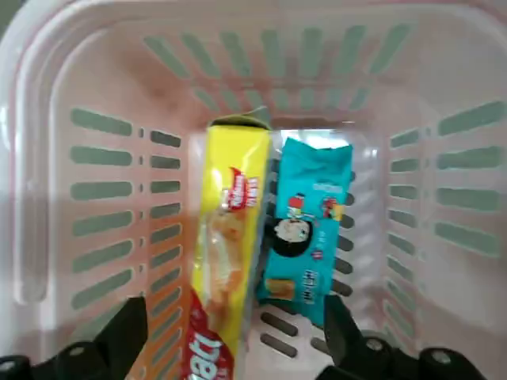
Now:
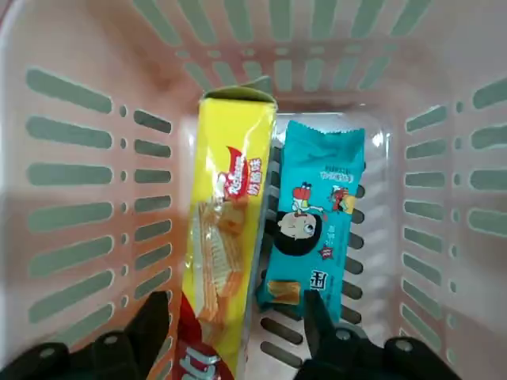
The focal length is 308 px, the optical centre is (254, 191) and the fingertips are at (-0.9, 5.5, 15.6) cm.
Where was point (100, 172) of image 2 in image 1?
[122, 187]
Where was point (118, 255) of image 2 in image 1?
[137, 255]
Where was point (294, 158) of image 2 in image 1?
[289, 171]
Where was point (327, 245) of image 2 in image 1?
[318, 248]
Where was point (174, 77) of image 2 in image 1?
[184, 101]
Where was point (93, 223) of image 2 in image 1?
[118, 229]
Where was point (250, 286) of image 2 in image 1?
[249, 284]
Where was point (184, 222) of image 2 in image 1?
[192, 226]
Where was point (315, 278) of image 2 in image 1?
[307, 277]
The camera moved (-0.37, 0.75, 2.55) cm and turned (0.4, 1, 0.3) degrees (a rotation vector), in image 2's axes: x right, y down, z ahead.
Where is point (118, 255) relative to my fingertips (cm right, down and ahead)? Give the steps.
In image 1: (137, 255)
Lens distortion: small
With the camera's turn undone = (137, 255) rotated by (-0.4, -1, -0.3) degrees = (131, 258)
Disparity in x = 131 - 118 = 13 px
Pixels from centre = 131 - 254 = -123 px
Depth = (focal length · move right - pixels from centre · move ahead) / disparity = (308 · (-0.37) - (-123) · 2.55) / 13 = (-113.96 - (-313.65)) / 13 = 199.69 / 13 = 15.4 cm
Right of the camera = (x - centre x) · depth / focal length = (118 - 254) · 15.4 / 308 = -6.8 cm
Down from the camera = (y - centre y) · depth / focal length = (255 - 191) · 15.4 / 308 = 3.2 cm
From the fingertips = (right, down, depth) - fingertips = (-6.8, 3.2, 15.4) - (-0.9, 5.5, 15.6) = (-5.9, -2.3, -0.2) cm
Would closing now pinch that exact spot? no
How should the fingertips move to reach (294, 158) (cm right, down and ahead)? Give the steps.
In image 1: (289, 171)
Lens distortion: small
With the camera's turn undone = (289, 171) rotated by (-0.4, -1, -0.3) degrees = (283, 173)
Disparity in y = 173 - 158 = 15 px
Pixels from centre = 173 - 191 = -18 px
Depth = (focal length · move down - pixels from centre · move ahead) / disparity = (308 · 0.75 - (-18) · 2.55) / 15 = (231 - (-45.9)) / 15 = 276.9 / 15 = 18.5 cm
Right of the camera = (x - centre x) · depth / focal length = (294 - 254) · 18.5 / 308 = 2.4 cm
Down from the camera = (y - centre y) · depth / focal length = (158 - 191) · 18.5 / 308 = -2.0 cm
From the fingertips = (right, down, depth) - fingertips = (2.4, -2.0, 18.5) - (-0.9, 5.5, 15.6) = (3.3, -7.5, 2.9) cm
Would closing now pinch that exact spot? no
